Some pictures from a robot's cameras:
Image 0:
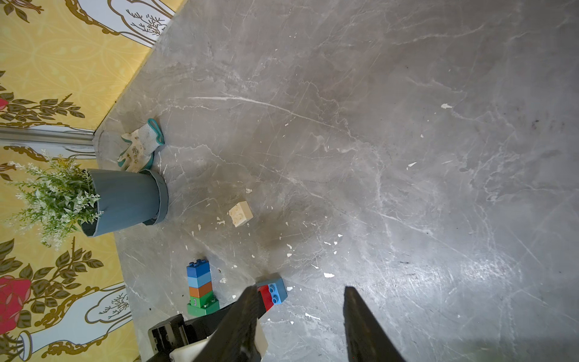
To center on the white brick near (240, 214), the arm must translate left.
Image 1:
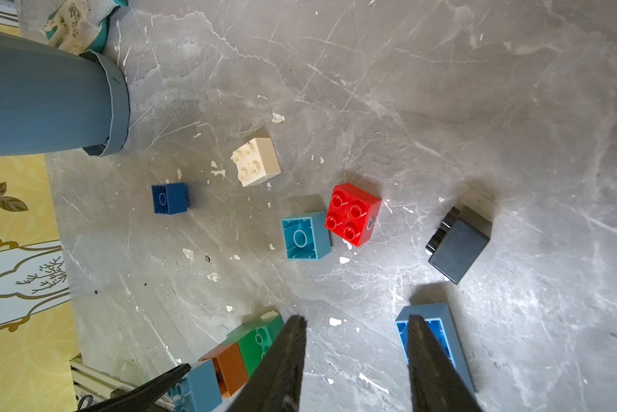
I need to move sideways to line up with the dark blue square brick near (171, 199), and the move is 7.9 in to the left.
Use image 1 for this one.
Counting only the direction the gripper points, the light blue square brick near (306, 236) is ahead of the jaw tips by 4.3 in.
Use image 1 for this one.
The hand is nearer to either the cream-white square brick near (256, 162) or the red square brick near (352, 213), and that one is the red square brick.
